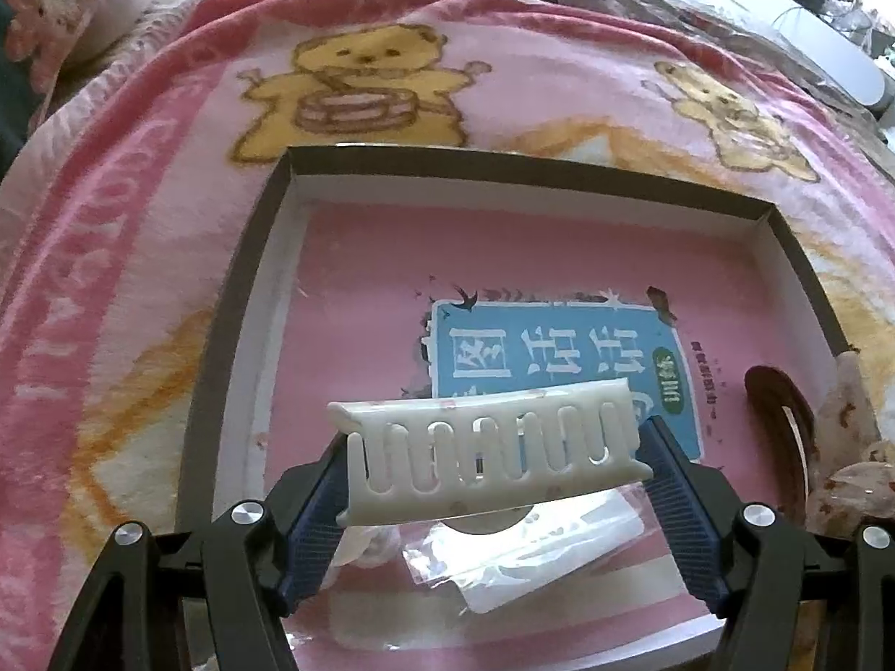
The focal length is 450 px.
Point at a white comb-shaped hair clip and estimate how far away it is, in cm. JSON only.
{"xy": [495, 458], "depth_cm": 9.2}
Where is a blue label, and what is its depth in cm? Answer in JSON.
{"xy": [553, 353], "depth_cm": 19.7}
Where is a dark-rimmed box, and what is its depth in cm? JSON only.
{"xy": [502, 162], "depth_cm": 22.1}
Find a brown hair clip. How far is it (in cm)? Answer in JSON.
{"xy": [781, 411], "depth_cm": 18.5}
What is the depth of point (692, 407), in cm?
19.6
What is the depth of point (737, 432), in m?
0.19
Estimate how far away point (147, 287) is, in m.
0.18
